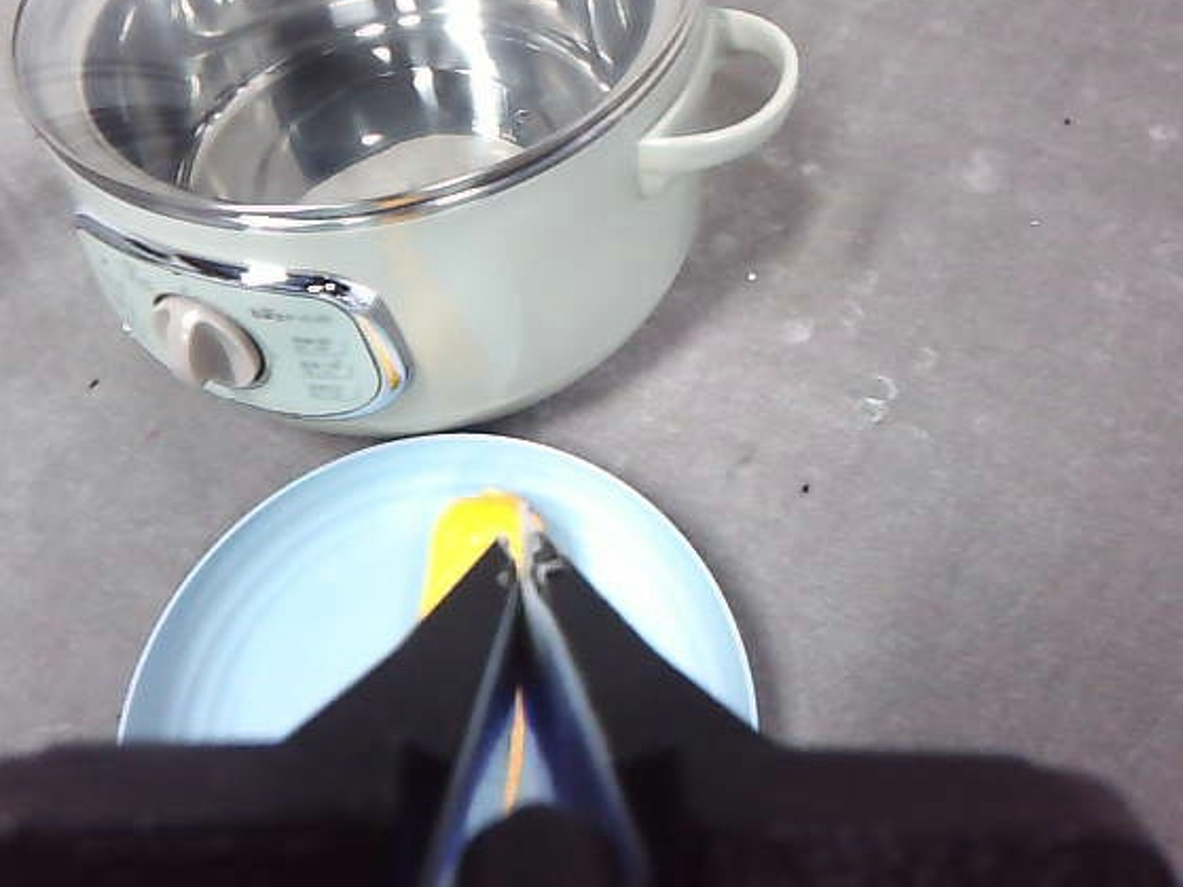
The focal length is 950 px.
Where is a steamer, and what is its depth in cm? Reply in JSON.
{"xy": [464, 276], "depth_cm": 29.5}
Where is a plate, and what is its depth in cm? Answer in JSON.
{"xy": [293, 614], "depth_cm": 34.1}
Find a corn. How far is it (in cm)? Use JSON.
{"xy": [460, 532], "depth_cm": 33.7}
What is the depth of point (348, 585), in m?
0.35
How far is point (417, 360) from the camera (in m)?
0.32
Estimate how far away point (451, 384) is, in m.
0.33
